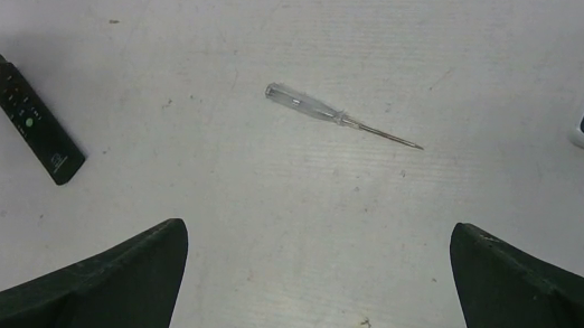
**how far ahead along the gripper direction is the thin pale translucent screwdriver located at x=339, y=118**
18.3 centimeters more.

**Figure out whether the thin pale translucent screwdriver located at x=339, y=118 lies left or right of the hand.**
From what I can see, right.

